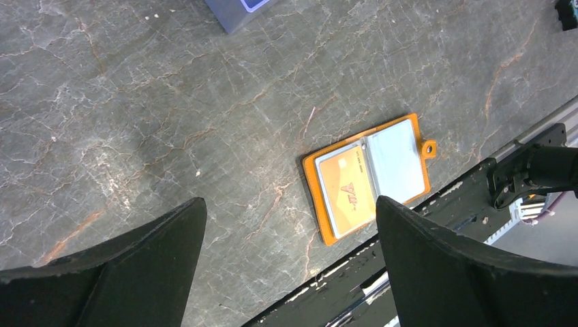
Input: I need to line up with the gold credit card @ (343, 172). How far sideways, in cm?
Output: The horizontal offset in the image from the tool tip to the gold credit card @ (343, 172) is 5.6 centimeters right.
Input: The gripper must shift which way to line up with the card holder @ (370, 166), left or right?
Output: With respect to the fingers, the card holder @ (370, 166) is located on the right.
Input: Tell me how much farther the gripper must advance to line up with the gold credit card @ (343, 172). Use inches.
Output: Depth-wise, along the approach, the gold credit card @ (343, 172) lies in front of the fingers by 4.4 inches.
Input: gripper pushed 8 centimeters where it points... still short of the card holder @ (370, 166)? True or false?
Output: True
